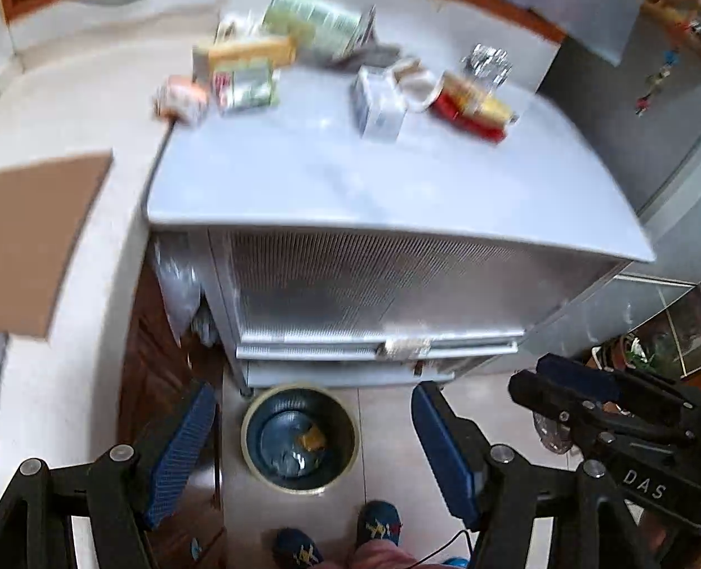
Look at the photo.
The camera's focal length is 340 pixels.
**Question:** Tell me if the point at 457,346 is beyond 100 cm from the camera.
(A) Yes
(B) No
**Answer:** (B) No

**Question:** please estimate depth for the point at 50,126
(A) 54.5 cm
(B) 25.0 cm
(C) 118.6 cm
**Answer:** (B) 25.0 cm

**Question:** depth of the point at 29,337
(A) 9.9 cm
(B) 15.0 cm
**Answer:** (B) 15.0 cm

